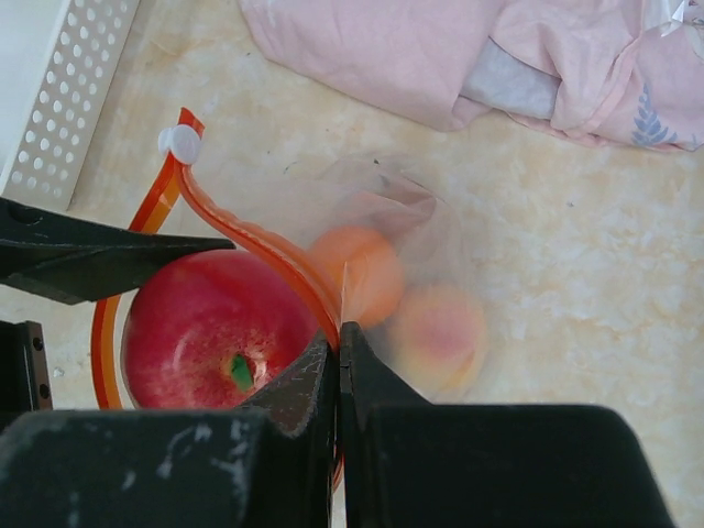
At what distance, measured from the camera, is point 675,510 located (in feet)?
1.19

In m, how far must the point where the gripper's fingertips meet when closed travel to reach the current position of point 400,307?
0.20

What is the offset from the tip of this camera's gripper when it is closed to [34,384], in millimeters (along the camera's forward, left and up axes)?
(20, 122, -26)

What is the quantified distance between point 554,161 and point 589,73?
0.260 ft

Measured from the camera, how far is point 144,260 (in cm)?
17.0

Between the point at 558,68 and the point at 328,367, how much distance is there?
32.3 centimetres

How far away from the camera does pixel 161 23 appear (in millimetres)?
377

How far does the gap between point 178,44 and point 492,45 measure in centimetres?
26.7

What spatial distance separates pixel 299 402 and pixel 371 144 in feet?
1.07

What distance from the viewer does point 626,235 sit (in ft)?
1.24

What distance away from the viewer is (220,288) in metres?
0.15

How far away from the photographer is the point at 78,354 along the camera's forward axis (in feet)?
1.17

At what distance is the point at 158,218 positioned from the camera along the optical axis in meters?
0.18

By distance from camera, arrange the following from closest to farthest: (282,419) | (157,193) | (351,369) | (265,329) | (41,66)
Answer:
(282,419) → (351,369) → (265,329) → (157,193) → (41,66)

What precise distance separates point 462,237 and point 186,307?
0.28 meters

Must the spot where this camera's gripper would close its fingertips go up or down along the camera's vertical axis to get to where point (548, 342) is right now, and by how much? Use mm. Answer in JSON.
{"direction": "down", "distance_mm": 44}

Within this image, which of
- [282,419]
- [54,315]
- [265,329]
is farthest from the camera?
[54,315]

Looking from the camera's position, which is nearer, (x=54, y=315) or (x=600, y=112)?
(x=600, y=112)

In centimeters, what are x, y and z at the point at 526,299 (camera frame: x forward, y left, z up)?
(37.1, -15.1, -2.8)

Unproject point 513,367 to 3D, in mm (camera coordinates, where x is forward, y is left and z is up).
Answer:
(367, -138, -86)

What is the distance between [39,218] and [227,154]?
0.24 meters

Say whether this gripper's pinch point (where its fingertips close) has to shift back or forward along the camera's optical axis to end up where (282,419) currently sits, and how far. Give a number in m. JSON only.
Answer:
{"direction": "back", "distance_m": 0.079}

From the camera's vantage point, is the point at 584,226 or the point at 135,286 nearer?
the point at 135,286

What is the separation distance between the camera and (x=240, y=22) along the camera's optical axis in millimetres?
379

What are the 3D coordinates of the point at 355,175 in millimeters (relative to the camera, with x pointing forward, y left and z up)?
(370, -3, 79)

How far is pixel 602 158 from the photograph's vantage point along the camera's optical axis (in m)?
0.38

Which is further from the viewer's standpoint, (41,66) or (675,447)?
(675,447)
